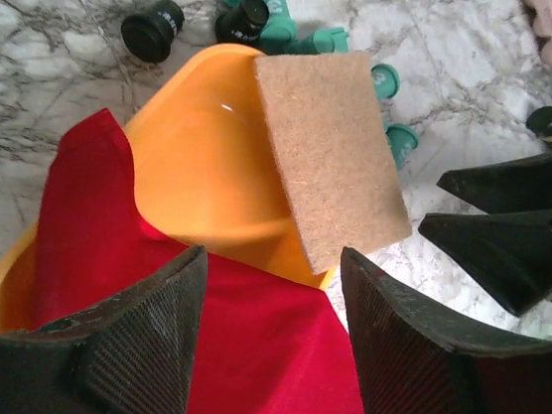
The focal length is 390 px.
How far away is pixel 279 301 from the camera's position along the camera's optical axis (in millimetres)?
253

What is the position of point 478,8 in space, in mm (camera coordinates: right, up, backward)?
(288, 283, -547)

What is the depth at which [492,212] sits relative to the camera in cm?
30.5

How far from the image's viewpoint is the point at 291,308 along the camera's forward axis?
0.827 ft

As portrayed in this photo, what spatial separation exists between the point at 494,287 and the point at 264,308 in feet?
0.49

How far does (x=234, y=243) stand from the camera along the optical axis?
30.8cm

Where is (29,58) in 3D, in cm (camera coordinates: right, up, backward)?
(-16.1, 9.7, -25.1)

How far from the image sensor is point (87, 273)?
0.674ft

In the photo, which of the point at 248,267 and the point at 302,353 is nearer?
the point at 302,353

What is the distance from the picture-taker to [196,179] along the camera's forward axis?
29.8 centimetres

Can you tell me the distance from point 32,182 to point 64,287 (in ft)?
0.32

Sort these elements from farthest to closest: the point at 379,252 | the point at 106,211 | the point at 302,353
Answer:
1. the point at 379,252
2. the point at 302,353
3. the point at 106,211

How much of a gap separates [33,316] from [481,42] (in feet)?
1.99

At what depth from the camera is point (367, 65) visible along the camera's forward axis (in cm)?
30.1

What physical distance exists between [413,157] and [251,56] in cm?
24.6

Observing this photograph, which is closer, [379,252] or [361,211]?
[361,211]

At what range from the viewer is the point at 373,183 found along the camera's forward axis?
0.947 feet

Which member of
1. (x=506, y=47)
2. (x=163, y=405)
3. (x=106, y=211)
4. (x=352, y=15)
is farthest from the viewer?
(x=506, y=47)

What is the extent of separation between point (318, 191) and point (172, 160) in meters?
0.11

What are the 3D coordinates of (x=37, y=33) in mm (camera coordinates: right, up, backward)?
(-159, 115, -256)

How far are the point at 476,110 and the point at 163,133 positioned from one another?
0.42 m

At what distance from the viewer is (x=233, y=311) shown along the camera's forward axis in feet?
0.81

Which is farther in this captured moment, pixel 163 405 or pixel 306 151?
pixel 306 151
